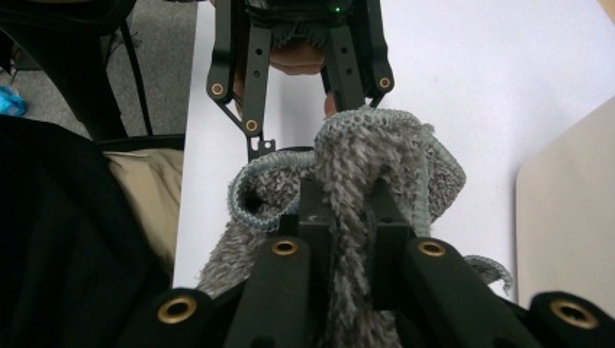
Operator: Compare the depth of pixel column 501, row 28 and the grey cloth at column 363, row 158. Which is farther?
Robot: Pixel column 501, row 28
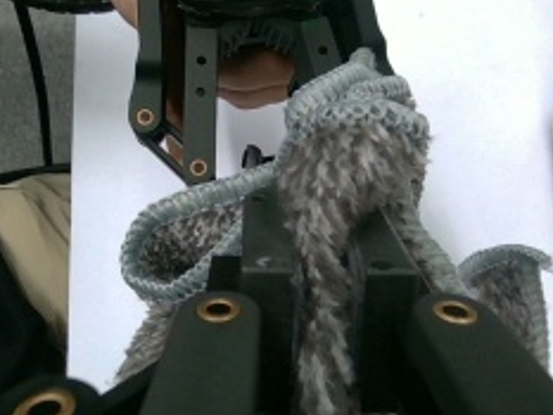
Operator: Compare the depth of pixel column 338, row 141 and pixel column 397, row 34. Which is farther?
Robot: Pixel column 397, row 34
